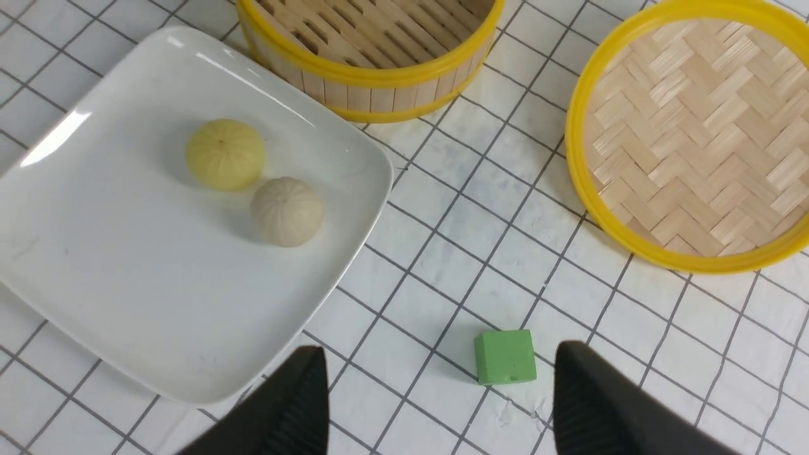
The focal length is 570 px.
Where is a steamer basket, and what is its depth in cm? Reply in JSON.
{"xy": [383, 57], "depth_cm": 47.2}
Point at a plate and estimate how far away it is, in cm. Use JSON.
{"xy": [136, 258], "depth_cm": 42.2}
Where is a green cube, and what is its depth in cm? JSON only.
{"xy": [504, 348], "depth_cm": 39.3}
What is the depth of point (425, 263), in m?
0.446
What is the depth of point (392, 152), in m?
0.476
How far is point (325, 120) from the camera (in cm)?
45.8
